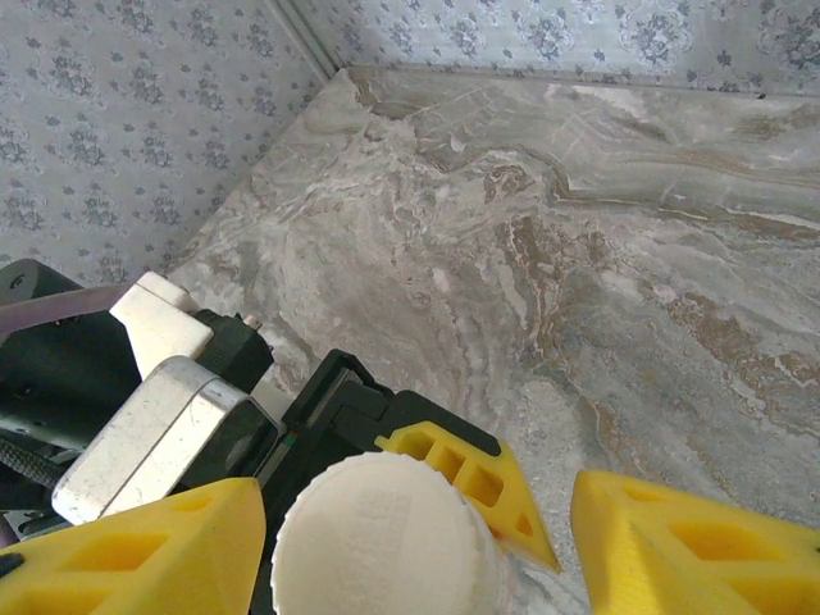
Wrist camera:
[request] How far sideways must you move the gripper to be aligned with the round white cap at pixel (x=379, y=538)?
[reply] Left 0.007 meters.
